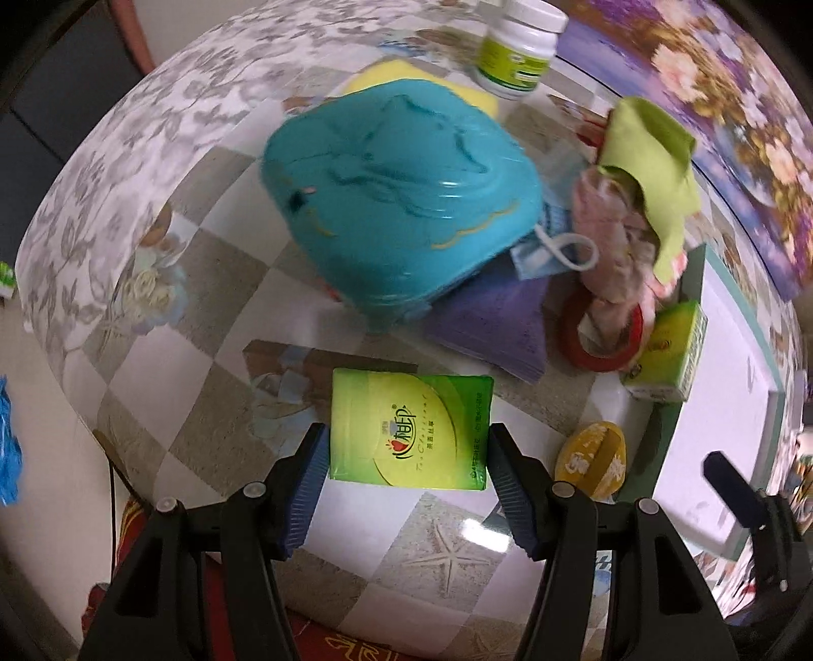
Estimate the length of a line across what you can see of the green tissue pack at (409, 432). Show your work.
Physical size ≈ 4.1 cm
Edge pixels: (407, 487), (413, 374)
Size in pixels = √((413 − 407)² + (487 − 374)²) = 113 px
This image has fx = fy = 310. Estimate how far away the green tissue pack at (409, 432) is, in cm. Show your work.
Distance from the camera = focal length × physical size ÷ size in pixels = 310 × 4.1 ÷ 113 = 11.2 cm
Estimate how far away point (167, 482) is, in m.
0.14
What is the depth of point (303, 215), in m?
0.08
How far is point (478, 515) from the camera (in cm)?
15.1
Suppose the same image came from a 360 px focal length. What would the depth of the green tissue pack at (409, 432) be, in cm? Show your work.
Distance from the camera = focal length × physical size ÷ size in pixels = 360 × 4.1 ÷ 113 = 13.1 cm
